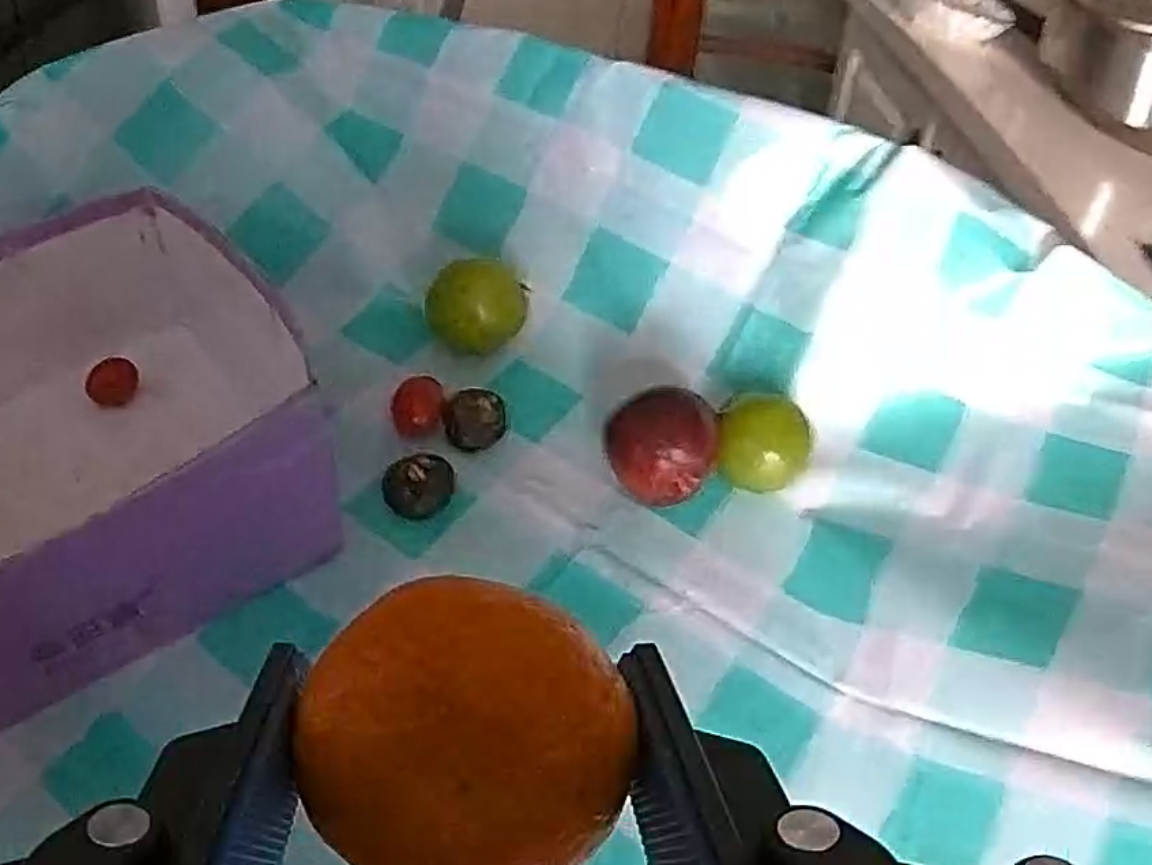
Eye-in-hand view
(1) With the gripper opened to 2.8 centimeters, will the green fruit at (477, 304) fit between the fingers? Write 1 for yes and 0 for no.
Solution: 0
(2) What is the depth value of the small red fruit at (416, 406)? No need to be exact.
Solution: About 50 centimeters from the camera.
